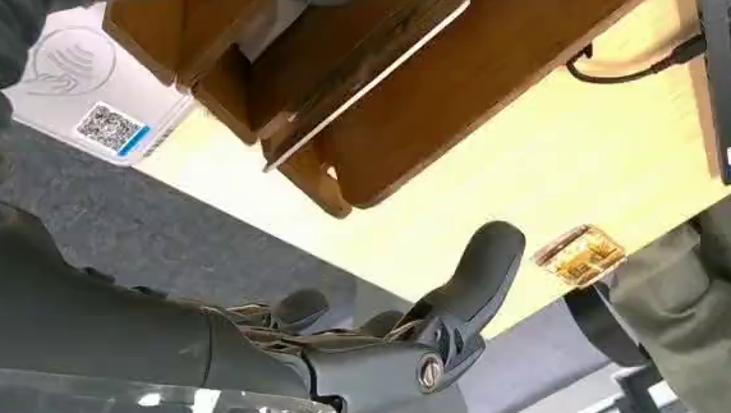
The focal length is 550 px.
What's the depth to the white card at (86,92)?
23.4 centimeters
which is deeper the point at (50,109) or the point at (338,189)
the point at (50,109)
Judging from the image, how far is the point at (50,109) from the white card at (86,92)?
1.7 centimeters
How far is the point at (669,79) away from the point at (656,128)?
4.7 centimeters
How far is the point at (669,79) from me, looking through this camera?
35.8 centimeters
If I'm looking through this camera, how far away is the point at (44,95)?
22.9 centimeters
